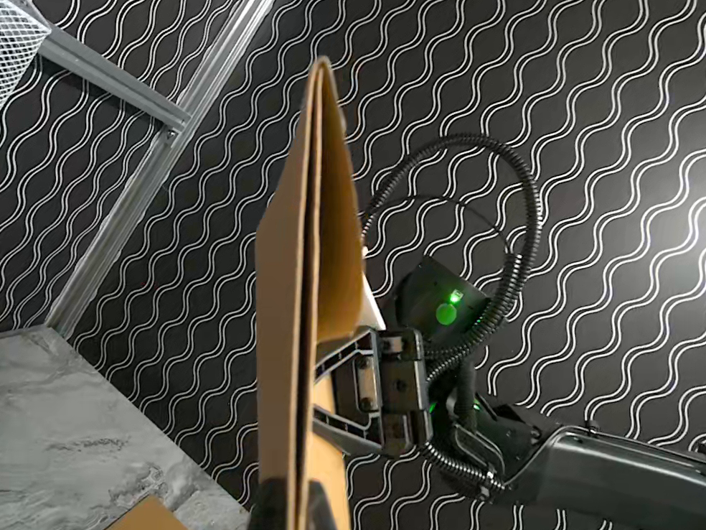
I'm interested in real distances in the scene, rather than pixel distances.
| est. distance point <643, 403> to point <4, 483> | 78.8 centimeters |
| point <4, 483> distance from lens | 48.4 centimeters |
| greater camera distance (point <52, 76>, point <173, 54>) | Point <173, 54> |
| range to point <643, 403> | 70.9 centimeters |
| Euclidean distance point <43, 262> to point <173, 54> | 36.5 centimeters |
